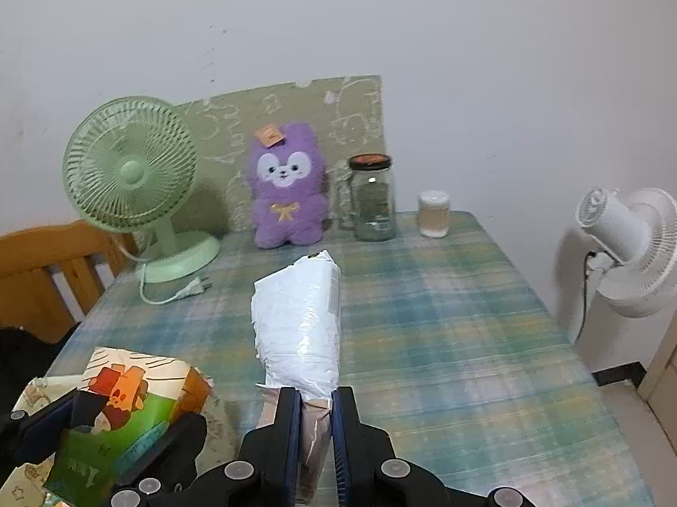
Q: I'm about to grab the purple plush at column 285, row 173. How wide is it? Use millimeters. Digits only.
A: 125
Q: Measure the straight-line distance from the purple plush at column 285, row 173 to the white plastic-wrapped pack at column 295, row 304. Use millimeters. Digits only.
A: 498
